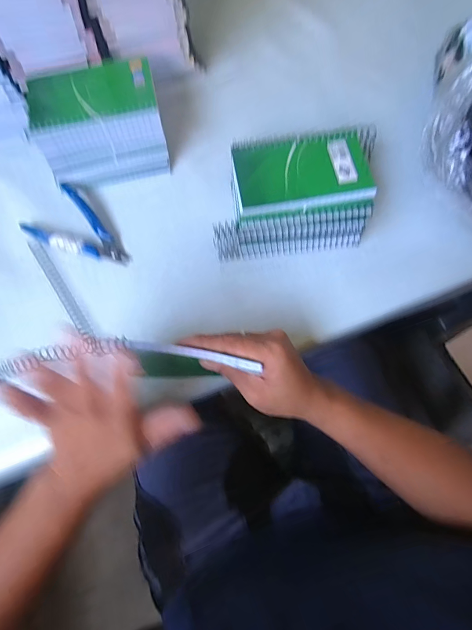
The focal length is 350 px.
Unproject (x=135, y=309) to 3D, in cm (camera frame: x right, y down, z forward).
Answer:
(-10.7, -0.6, 37.3)

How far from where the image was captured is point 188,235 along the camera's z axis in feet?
1.307

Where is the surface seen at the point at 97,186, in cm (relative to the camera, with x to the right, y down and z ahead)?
(-16.4, -15.2, 41.5)

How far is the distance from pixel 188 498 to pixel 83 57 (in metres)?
0.514

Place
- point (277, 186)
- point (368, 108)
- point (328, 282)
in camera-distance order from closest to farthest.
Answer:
point (277, 186)
point (328, 282)
point (368, 108)

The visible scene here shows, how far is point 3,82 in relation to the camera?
37.7 centimetres

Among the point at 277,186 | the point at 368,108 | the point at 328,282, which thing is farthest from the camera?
the point at 368,108

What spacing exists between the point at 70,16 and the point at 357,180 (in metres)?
0.321

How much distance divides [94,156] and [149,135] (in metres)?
0.065

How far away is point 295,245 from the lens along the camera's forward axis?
37.2 centimetres

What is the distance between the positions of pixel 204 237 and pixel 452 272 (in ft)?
0.937

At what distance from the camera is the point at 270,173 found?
1.138ft

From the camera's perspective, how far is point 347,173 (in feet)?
1.128

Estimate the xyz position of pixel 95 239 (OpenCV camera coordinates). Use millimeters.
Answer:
(-155, -83, 388)

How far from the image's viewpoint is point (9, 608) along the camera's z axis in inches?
9.31

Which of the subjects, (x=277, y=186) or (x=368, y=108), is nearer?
(x=277, y=186)

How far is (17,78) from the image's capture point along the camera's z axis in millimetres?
375

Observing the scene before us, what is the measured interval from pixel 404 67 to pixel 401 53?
3.3cm

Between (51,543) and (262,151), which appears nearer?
(51,543)

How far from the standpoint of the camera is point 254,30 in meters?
0.496

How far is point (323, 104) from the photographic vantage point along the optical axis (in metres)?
0.452

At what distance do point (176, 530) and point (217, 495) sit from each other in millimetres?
61

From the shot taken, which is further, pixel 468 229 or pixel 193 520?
pixel 193 520
